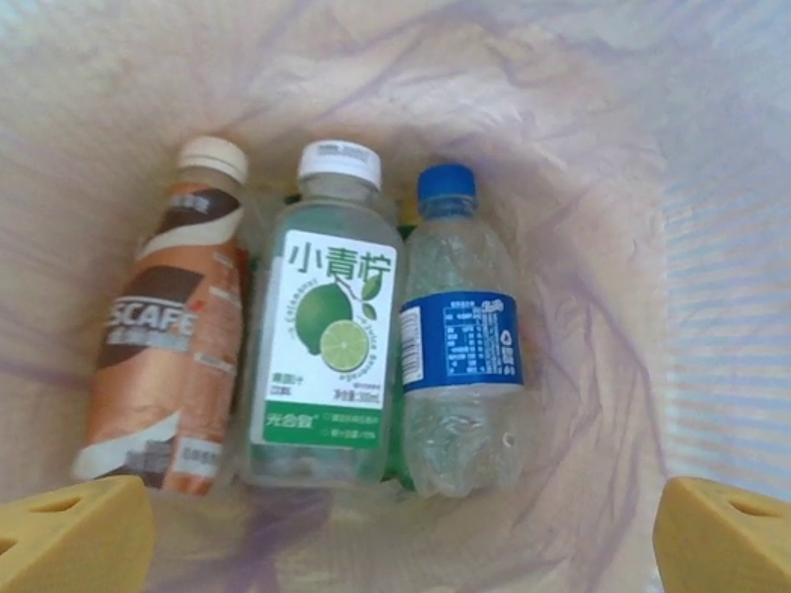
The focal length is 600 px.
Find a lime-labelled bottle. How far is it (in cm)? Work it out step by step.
Pixel: (324, 339)
Edges: (309, 486), (344, 141)
Apparent size = √((344 − 309)² + (486 − 141)²) = 347 px
True size ≈ 15.8 cm
Depth = focal length × true size / apparent size = 600 × 15.8 / 347 = 27.3 cm
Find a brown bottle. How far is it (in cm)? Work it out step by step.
Pixel: (168, 354)
Edges: (114, 301), (243, 329)
Apparent size = √((243 − 114)² + (329 − 301)²) = 132 px
True size ≈ 5.4 cm
Depth = focal length × true size / apparent size = 600 × 5.4 / 132 = 24.5 cm
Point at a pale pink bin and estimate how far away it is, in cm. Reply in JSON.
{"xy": [766, 233], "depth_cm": 15.3}
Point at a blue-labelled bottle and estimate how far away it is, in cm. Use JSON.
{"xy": [460, 354], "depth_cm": 25.8}
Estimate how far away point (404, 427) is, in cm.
26.9
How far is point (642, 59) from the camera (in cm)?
17.7
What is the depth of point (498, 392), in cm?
25.6
